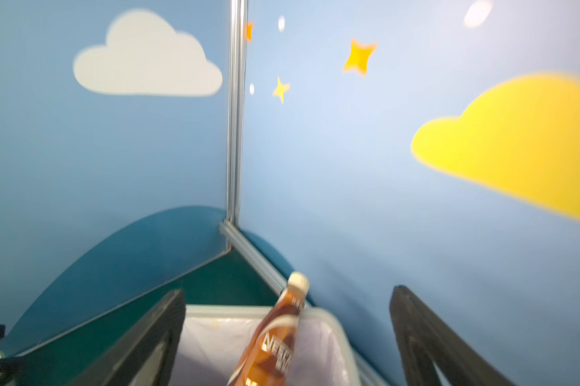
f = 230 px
The gap between the jaw tips and the white bin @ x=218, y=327 is about 29.5 cm.
